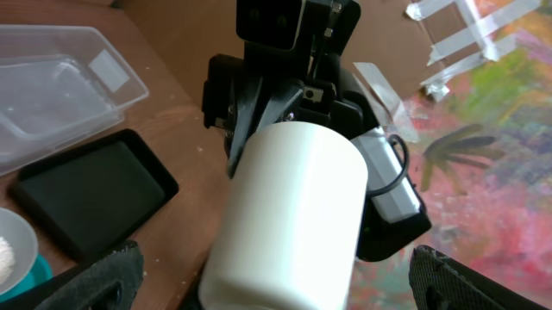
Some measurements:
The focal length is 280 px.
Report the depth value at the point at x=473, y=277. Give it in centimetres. 6.9 centimetres
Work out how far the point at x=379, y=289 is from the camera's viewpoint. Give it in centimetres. 120.5 centimetres
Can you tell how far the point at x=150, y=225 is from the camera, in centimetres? 59.8 centimetres
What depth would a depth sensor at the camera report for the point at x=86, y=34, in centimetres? 59.1 centimetres
